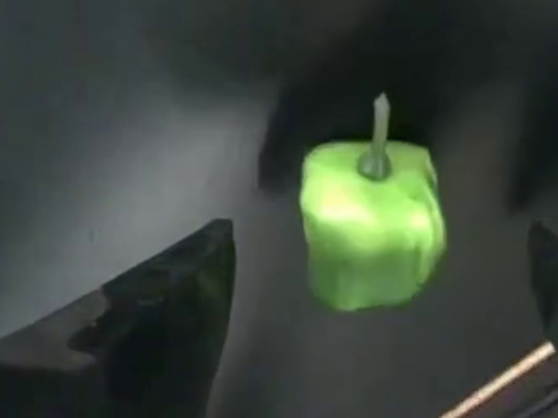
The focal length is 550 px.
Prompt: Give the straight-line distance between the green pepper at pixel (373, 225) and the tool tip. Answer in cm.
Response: 1.3

